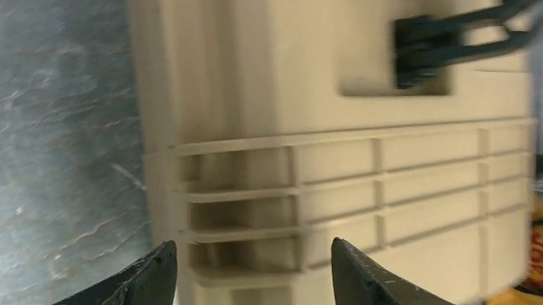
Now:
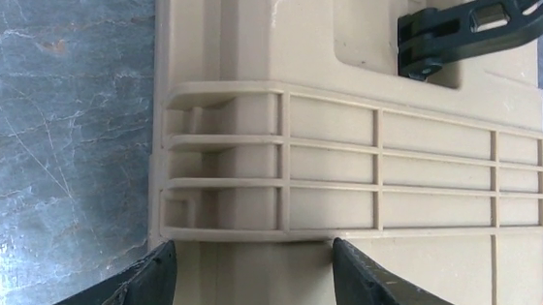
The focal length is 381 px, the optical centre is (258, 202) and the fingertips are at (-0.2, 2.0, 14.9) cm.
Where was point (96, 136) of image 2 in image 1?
[38, 118]
